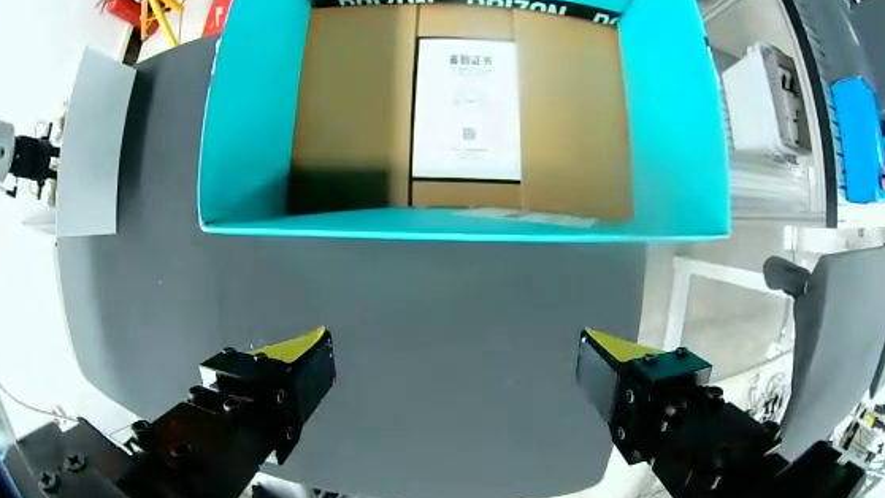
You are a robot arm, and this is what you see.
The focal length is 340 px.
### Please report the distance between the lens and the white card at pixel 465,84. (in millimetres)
347 mm

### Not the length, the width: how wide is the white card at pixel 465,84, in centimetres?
11.3 cm

